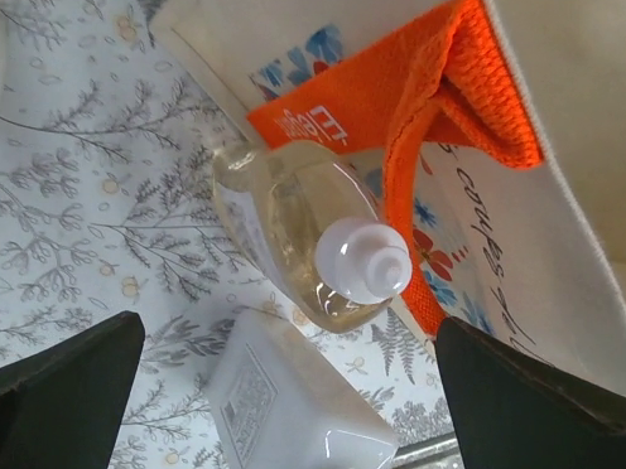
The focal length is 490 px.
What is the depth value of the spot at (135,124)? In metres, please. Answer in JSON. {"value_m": 0.308}
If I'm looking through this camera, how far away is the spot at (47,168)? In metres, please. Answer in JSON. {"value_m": 0.294}
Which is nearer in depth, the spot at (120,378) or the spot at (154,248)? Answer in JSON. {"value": "spot at (120,378)"}
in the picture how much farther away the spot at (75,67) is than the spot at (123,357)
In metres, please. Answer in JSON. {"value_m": 0.159}
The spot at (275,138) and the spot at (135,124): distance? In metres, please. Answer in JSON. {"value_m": 0.089}
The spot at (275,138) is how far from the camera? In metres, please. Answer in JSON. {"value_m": 0.307}
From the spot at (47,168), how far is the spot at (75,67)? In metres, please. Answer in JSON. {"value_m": 0.063}
